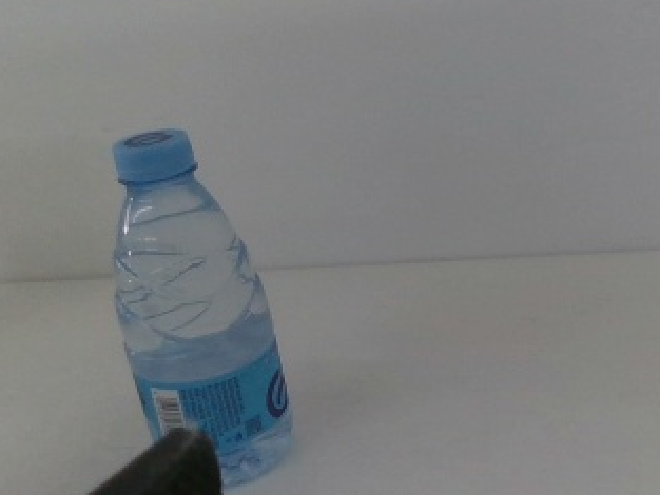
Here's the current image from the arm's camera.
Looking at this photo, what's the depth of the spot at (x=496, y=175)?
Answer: 62.2 centimetres.
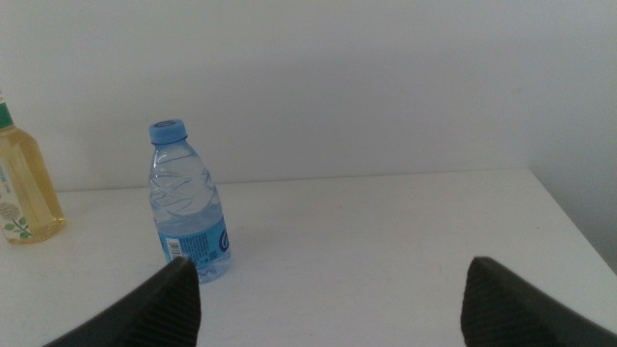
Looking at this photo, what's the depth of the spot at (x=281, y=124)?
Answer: 62.8 centimetres.
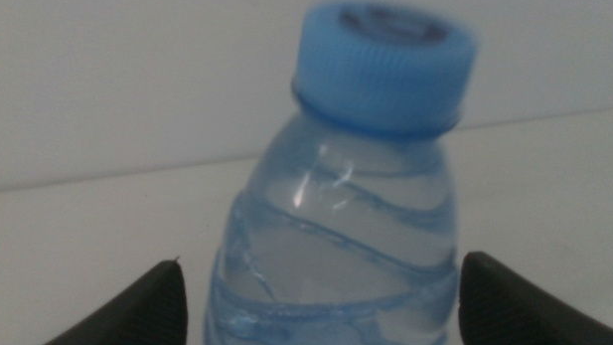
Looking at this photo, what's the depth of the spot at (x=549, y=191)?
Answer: 35.9 centimetres.
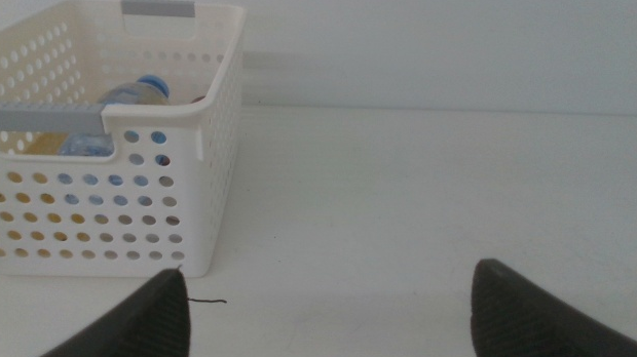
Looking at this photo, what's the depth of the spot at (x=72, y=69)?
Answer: 46.1 centimetres.
